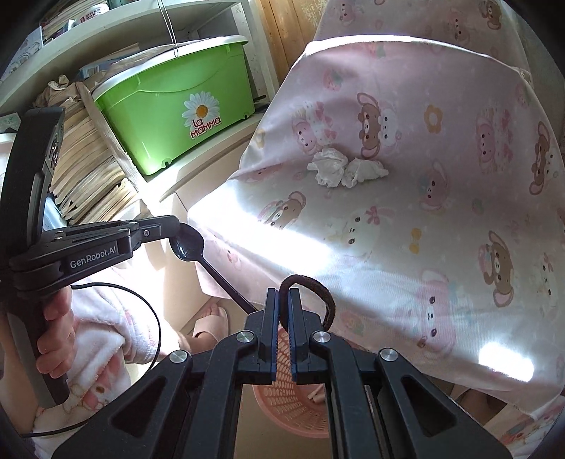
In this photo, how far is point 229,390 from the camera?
0.157ft

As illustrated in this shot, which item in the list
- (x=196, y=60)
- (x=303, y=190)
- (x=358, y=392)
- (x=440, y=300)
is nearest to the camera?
(x=358, y=392)

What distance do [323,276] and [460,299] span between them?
0.133 meters

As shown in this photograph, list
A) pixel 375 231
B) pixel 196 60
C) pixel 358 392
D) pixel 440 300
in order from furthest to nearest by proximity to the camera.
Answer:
pixel 196 60
pixel 375 231
pixel 440 300
pixel 358 392

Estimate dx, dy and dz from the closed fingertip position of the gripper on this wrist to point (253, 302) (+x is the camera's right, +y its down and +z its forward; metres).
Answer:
(-0.046, 0.063, 0.198)

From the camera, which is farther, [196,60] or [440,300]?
[196,60]

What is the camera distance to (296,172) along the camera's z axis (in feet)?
1.096

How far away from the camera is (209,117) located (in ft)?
1.608

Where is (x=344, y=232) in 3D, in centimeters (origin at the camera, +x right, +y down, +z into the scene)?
(6.6, -0.6, 22.5)

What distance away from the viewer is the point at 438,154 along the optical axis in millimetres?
212

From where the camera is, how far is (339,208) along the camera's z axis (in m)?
0.254

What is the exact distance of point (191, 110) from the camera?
43.9 cm

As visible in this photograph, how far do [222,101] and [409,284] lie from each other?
23.69 inches

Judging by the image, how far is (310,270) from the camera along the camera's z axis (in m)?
0.202

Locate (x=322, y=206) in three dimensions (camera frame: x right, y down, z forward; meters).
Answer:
(0.050, -0.039, 0.263)

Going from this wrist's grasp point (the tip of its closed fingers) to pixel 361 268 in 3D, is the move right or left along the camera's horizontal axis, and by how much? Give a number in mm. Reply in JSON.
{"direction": "right", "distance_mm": 72}

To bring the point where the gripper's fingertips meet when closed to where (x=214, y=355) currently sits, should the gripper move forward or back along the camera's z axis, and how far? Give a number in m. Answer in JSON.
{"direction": "back", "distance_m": 0.067}

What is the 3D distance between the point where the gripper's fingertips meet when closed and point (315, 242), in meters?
0.107

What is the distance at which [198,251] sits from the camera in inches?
7.47

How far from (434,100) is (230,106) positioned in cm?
53.0

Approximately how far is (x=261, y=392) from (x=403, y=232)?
1.096 ft

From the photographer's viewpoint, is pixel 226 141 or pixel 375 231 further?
pixel 226 141

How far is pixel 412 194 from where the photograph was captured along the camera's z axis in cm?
24.3

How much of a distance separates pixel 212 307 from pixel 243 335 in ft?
2.120

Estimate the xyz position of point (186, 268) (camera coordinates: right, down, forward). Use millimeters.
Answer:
(-261, 84, 551)

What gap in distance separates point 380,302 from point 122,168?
19.60 inches

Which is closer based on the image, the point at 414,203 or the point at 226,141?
the point at 414,203
